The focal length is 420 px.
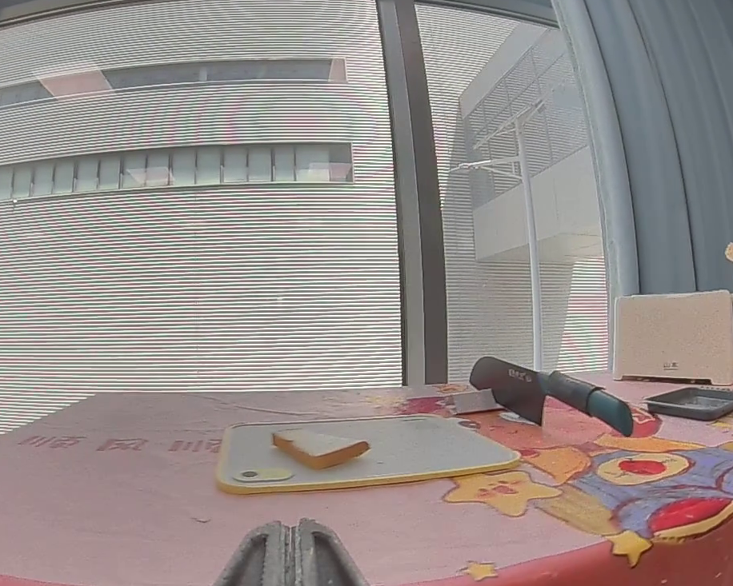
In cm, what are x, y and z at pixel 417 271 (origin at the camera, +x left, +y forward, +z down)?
(-13.6, 112.6, -5.8)

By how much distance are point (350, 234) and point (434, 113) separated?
50.1 centimetres

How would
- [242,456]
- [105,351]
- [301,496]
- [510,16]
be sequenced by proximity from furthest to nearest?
[510,16] > [105,351] > [242,456] > [301,496]

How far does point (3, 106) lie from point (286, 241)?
1.123m

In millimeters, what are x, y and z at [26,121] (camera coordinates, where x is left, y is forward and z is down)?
(1100, 1043, -605)

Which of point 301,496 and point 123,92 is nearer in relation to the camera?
point 301,496

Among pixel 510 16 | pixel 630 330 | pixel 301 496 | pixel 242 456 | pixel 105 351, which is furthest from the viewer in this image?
pixel 510 16

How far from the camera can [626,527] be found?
207mm

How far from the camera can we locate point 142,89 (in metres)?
1.140

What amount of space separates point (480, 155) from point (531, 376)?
3.491 feet

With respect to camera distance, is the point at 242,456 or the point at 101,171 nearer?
the point at 242,456

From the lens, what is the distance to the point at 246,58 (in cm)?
122.2

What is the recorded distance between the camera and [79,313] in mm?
1059

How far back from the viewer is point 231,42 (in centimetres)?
121.4

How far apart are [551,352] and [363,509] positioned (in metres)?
1.272

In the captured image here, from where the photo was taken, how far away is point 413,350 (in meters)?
1.155

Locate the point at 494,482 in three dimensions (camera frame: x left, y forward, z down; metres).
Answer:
(-0.100, 0.294, 0.139)

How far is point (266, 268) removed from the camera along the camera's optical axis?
1195 mm

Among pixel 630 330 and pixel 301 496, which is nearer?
pixel 301 496

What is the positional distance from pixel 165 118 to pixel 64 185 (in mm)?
388

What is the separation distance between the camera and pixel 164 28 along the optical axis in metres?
1.166

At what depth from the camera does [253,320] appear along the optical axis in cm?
117.7

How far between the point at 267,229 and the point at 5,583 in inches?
45.00
